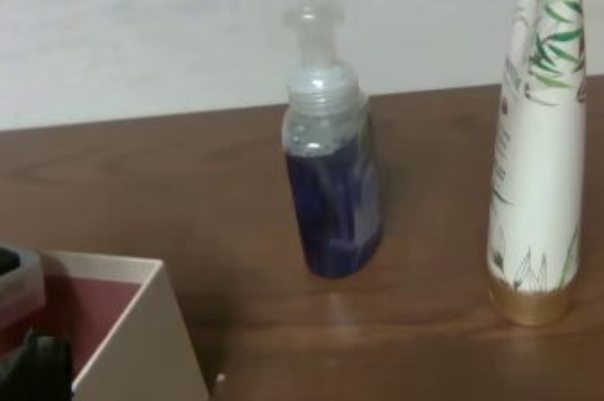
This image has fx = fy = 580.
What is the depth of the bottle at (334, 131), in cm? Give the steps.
Real size ≈ 5.4 cm
Opposite edges: (282, 139), (370, 127)
Apparent size = √((370 - 282)² + (139 - 127)²) = 89 px
Distance from the camera = focal length × real size / apparent size = 580 × 5.4 / 89 = 35.2 cm
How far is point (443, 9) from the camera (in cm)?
55.1
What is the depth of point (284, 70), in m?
0.583
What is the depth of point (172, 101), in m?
0.600
